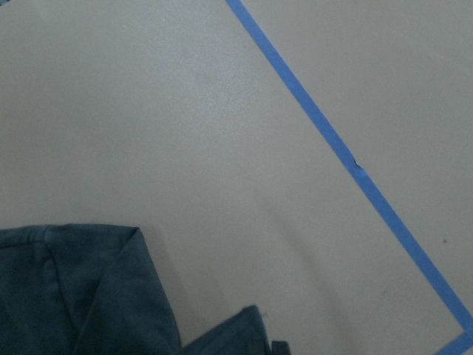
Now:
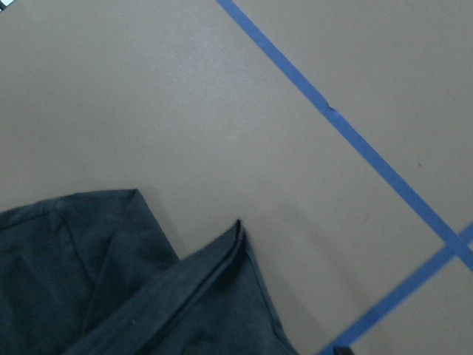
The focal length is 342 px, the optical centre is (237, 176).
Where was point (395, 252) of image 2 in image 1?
[410, 333]
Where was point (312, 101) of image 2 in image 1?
[339, 155]
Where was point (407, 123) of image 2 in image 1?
[437, 193]
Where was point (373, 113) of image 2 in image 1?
[402, 178]
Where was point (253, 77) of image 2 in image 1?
[278, 119]
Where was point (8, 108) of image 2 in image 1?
[1, 114]
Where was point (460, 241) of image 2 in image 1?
out of view
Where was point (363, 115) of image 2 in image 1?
[392, 178]
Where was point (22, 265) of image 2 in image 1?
out of view
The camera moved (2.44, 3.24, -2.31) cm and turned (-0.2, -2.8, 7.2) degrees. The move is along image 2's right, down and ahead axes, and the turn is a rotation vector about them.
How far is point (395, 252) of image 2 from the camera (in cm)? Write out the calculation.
Match in image 1: (410, 333)
Lens distortion: small
Without the rotation = (410, 333) rotated by (0.2, 2.8, -7.2) degrees = (450, 311)
Shift in y = 311 - 252 = 59 px
Pixels from centre = 311 - 176 = 135 px
Depth = (focal length · move down - pixels from centre · move ahead) / shift = (342 · 3.24 - 135 · (-2.31)) / 59 = (1108.08 - (-311.85)) / 59 = 1419.93 / 59 = 24.1 cm
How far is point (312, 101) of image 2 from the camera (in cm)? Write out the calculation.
Match in image 1: (339, 155)
Lens distortion: small
Without the rotation = (339, 155) rotated by (0.2, 2.8, -7.2) degrees = (354, 140)
Shift in x = 354 - 312 = 42 px
Pixels from centre = 354 - 237 = 117 px
Depth = (focal length · move right - pixels from centre · move ahead) / shift = (342 · 2.44 - 117 · (-2.31)) / 42 = (834.48 - (-270.27)) / 42 = 1104.75 / 42 = 26.3 cm
